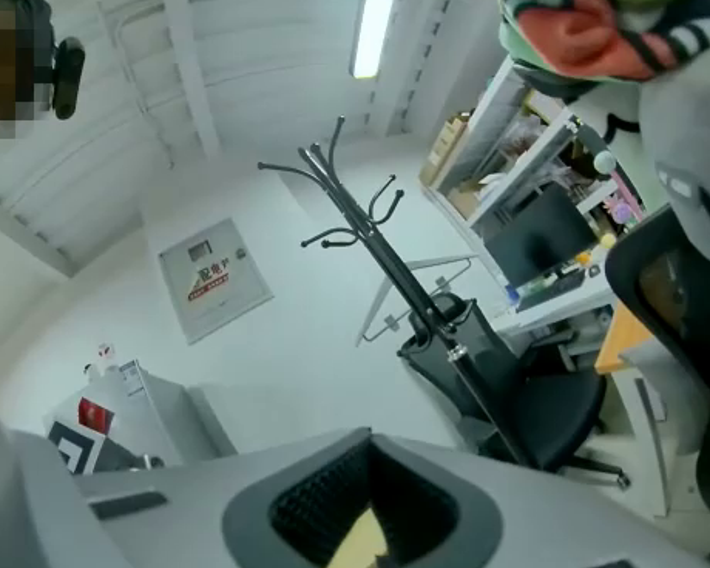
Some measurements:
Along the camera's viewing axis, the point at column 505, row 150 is 171.6 cm out.
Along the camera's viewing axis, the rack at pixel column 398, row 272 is 57.7 cm out.
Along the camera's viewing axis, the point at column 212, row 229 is 125.5 cm out.
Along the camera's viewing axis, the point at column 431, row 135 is 228.9 cm out.
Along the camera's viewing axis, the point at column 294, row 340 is 107.6 cm out.
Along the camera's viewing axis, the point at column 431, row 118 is 214.3 cm out.
